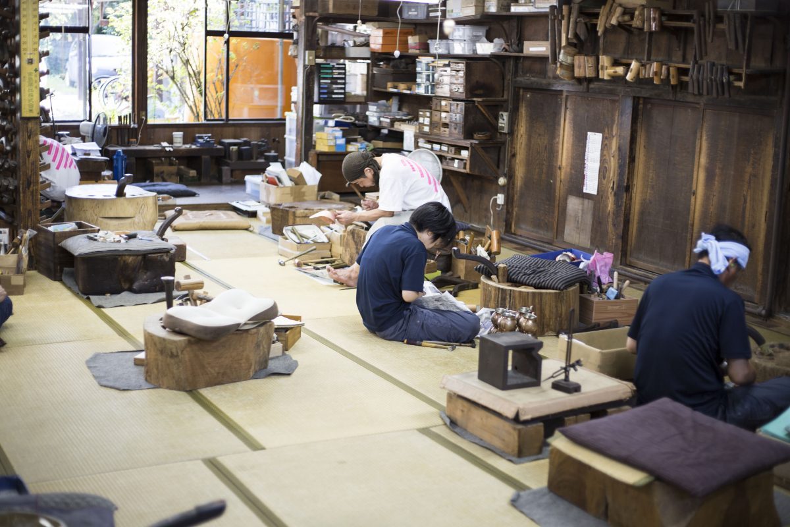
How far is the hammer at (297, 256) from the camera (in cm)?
893.0
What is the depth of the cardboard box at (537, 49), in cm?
942.2
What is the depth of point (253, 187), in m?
12.531
